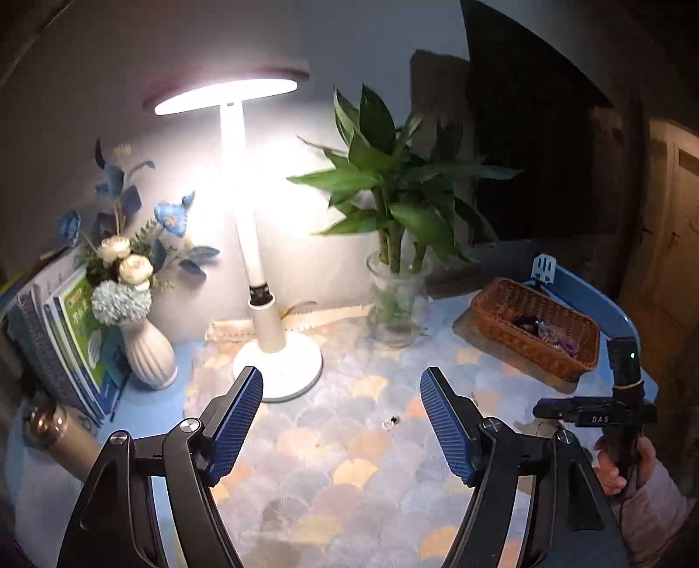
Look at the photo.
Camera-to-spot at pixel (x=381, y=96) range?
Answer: Around 38.5 centimeters.
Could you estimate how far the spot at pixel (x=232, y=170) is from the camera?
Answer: Around 30.3 centimeters.
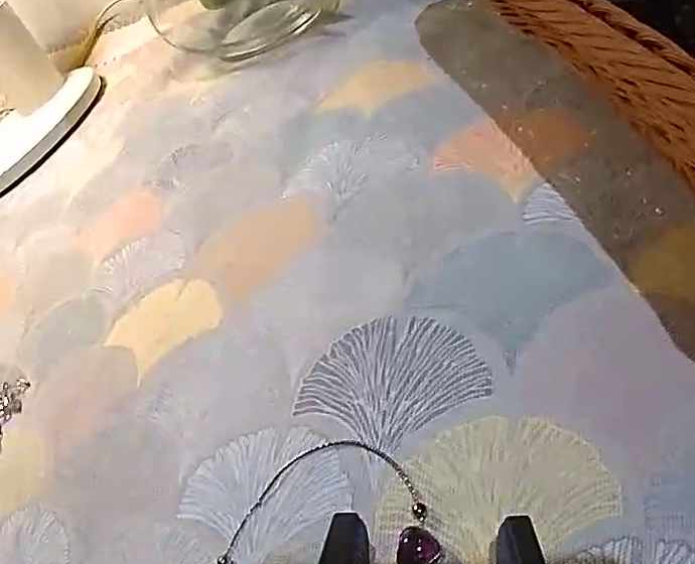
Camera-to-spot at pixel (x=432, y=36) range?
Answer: Around 31.1 centimeters.
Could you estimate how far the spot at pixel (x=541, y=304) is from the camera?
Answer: Around 17.1 centimeters.
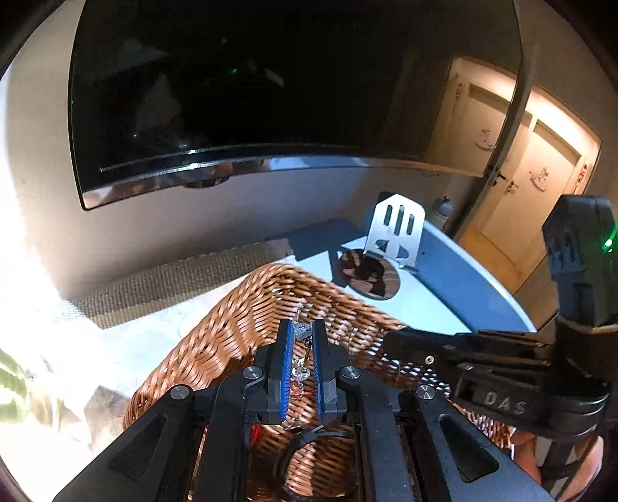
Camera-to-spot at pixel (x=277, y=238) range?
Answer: Around 33.5 centimeters.
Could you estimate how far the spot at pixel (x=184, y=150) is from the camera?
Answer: Around 8.5 centimeters.
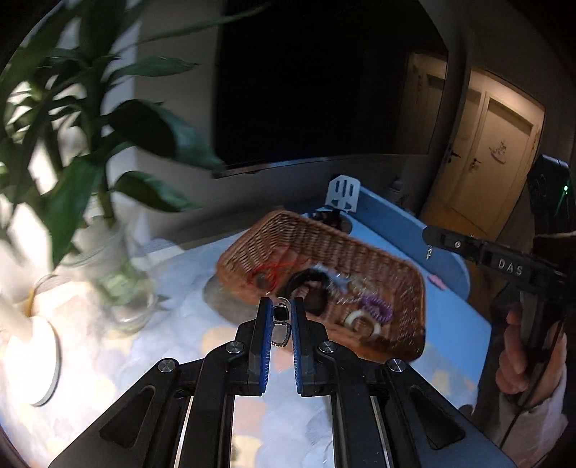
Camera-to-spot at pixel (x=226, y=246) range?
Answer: Around 39.5 centimeters.
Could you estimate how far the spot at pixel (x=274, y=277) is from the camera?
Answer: Around 34.6 centimeters.
